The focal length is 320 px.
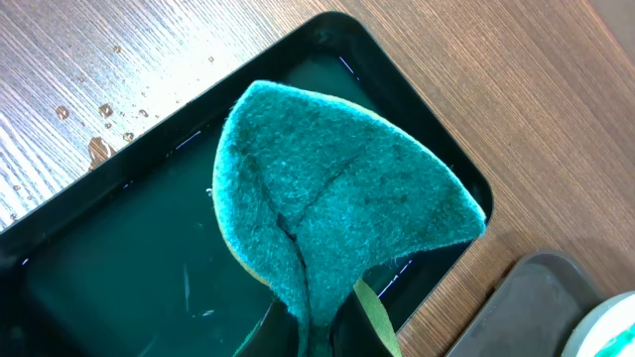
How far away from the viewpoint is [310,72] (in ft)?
0.81

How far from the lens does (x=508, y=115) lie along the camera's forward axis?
29.9 centimetres

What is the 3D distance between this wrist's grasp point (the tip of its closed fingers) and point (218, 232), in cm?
13.8

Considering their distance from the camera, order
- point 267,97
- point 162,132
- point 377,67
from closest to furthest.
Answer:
point 267,97
point 162,132
point 377,67

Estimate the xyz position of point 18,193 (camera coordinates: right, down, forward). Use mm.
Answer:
(-180, 9, 191)

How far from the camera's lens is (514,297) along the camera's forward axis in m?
0.27

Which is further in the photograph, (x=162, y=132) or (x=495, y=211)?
(x=495, y=211)

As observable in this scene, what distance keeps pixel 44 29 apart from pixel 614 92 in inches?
20.23

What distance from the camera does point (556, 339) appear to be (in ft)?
0.90

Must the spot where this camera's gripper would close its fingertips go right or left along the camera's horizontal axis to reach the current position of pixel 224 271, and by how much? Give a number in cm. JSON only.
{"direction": "left", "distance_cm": 6.1}

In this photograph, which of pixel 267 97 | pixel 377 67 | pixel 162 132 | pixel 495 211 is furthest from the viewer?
pixel 495 211

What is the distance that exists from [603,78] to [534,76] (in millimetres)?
95

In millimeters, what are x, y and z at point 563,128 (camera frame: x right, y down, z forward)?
(241, -51, 314)

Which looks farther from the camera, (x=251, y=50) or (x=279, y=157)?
(x=251, y=50)

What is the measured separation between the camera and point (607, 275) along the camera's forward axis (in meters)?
0.30

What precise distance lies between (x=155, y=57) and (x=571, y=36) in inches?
15.91

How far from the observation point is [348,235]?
84 millimetres

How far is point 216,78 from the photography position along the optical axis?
23.3cm

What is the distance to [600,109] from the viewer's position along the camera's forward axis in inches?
13.09

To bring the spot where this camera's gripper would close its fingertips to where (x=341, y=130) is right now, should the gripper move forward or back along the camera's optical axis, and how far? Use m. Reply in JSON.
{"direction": "back", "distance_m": 0.019}

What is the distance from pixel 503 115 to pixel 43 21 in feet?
1.20

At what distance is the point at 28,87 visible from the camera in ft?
0.66

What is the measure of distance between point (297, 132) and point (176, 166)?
0.17 meters

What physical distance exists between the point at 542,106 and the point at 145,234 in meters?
0.36

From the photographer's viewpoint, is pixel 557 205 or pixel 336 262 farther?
pixel 557 205

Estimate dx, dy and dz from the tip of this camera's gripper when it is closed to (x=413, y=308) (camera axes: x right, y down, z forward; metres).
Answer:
(0.060, 0.047, 0.106)

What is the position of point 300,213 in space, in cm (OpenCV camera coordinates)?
(-0.5, 0.9, 8.5)
